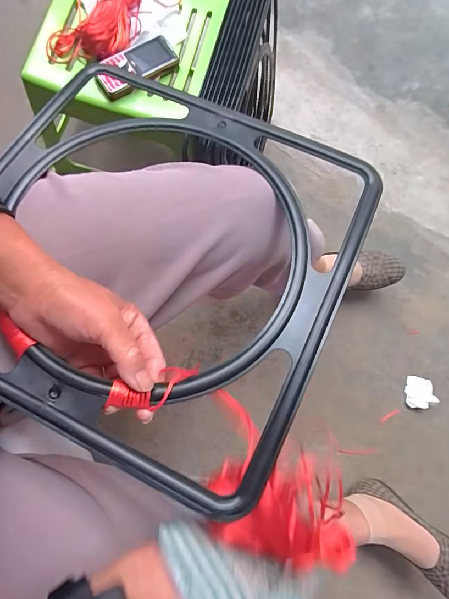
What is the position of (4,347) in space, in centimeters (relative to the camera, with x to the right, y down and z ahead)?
(-17.7, 3.8, 28.4)

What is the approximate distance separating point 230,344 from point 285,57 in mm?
745

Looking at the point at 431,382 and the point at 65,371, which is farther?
the point at 431,382

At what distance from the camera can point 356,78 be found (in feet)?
3.06

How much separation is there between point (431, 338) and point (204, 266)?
69.9cm

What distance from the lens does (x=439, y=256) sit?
0.87m

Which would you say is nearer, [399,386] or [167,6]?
[167,6]

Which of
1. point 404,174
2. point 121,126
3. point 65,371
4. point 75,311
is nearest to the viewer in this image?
point 75,311

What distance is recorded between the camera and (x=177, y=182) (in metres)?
0.32

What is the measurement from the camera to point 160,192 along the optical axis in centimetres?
31.1

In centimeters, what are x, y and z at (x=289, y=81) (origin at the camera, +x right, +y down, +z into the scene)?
(16.6, -56.4, 93.5)

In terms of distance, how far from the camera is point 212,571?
0.870 ft

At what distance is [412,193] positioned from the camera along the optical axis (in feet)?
2.91

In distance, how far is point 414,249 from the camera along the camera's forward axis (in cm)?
85.8

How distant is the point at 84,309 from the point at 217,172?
0.18 meters

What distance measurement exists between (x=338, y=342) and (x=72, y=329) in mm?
661

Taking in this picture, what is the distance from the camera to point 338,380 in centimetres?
79.4

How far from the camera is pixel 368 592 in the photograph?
2.378 ft

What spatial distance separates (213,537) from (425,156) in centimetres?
96.1

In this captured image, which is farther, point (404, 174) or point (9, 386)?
point (404, 174)

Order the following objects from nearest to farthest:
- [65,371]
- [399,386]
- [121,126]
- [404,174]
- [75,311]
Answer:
[75,311]
[65,371]
[121,126]
[399,386]
[404,174]

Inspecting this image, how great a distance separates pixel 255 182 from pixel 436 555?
2.225 ft

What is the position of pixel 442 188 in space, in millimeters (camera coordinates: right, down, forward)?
(521, -270, 903)
